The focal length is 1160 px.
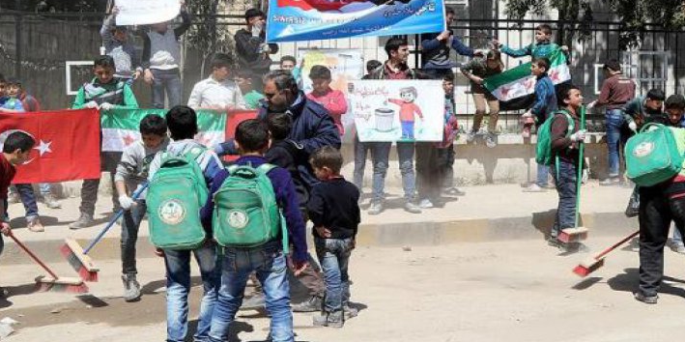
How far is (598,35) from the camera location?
1984cm

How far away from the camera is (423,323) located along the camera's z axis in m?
8.44

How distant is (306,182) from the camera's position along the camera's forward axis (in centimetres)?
879

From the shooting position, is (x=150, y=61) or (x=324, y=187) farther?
(x=150, y=61)

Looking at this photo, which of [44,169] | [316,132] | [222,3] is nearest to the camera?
[316,132]

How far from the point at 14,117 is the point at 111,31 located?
222 centimetres

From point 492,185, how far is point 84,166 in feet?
18.0

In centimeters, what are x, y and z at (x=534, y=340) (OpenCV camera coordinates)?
(130, 115, 790)

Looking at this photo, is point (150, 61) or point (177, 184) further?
point (150, 61)

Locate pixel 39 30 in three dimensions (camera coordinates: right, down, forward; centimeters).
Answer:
(-465, -216, 1781)

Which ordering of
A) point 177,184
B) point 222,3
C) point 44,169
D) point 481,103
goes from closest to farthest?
point 177,184 < point 44,169 < point 481,103 < point 222,3

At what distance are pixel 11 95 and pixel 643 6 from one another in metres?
8.93

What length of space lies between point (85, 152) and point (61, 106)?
18.0 ft

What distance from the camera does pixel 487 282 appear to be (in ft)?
33.1

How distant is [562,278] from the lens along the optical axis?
33.8ft

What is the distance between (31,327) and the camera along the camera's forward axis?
8565 mm

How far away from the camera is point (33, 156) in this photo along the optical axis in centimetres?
1251

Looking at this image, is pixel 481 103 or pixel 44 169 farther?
pixel 481 103

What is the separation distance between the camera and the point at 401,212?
515 inches

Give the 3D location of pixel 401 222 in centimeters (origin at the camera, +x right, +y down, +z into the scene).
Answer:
(62, 54, 1224)

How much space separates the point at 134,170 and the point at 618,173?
8037 millimetres

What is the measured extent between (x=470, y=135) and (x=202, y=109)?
4.15m

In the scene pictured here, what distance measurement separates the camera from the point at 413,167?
13.6m
